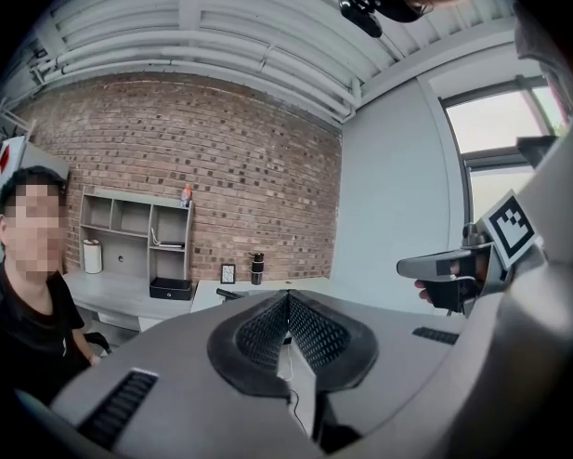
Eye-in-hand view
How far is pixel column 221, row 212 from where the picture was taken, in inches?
It's about 39.3 in away.

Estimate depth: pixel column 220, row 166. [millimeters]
Pixel column 220, row 166 sits about 963 mm away.

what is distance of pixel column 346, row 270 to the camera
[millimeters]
About 1329 mm.

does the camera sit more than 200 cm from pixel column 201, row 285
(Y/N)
N

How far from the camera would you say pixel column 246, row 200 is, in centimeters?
I'd estimate 107.1 cm.

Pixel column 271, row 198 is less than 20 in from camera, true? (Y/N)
N

